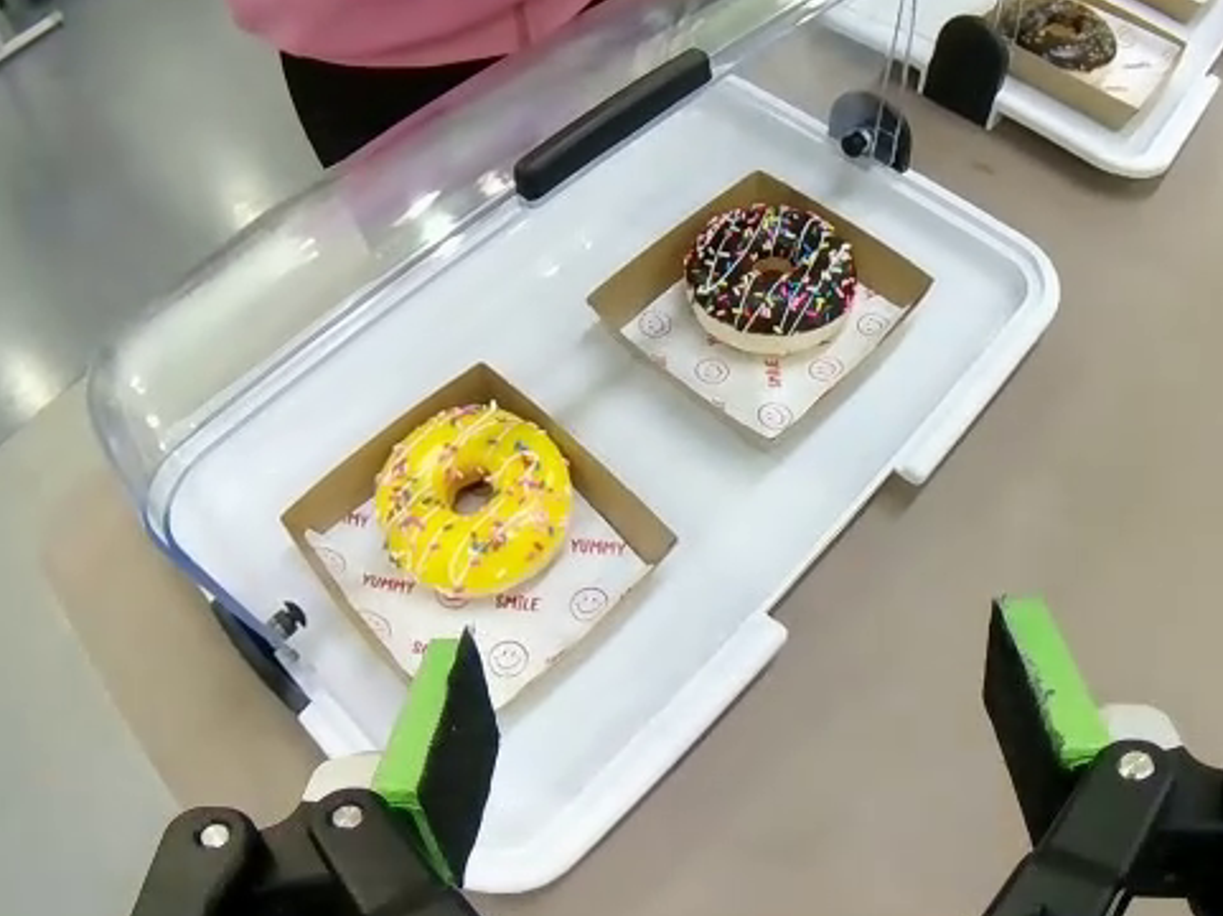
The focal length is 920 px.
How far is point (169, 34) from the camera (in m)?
2.230
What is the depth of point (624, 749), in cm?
37.3
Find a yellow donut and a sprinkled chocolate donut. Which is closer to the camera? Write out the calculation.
Yellow donut: pixel (484, 553), depth ~ 39.5 cm
Sprinkled chocolate donut: pixel (1064, 31), depth ~ 65.7 cm
Compare the depths: 39.5 < 65.7
Closer: yellow donut
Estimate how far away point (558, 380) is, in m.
0.486
